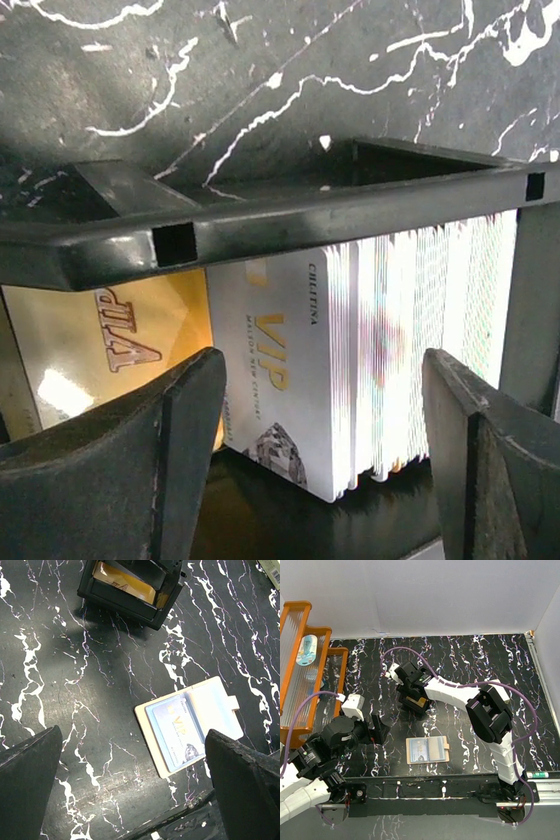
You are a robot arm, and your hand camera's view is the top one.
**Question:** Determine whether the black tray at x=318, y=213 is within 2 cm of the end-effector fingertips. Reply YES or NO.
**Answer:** NO

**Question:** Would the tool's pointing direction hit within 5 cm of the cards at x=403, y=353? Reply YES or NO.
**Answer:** YES

